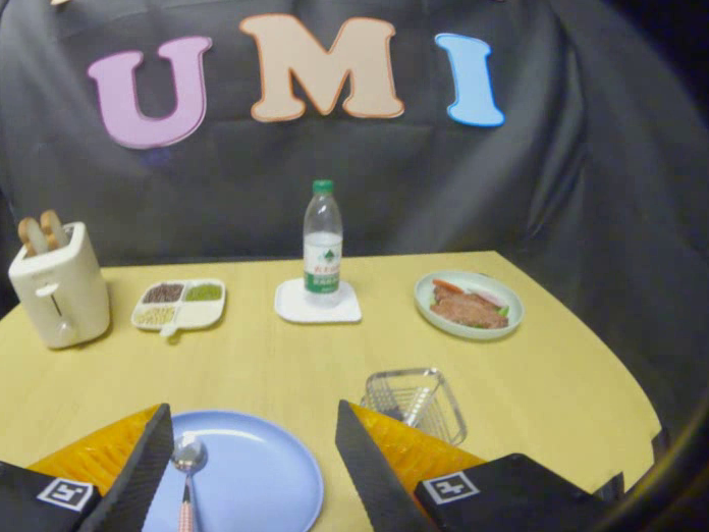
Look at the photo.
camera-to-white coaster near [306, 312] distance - 54.1 cm
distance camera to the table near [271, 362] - 42.7 cm
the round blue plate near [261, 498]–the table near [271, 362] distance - 22.6 cm
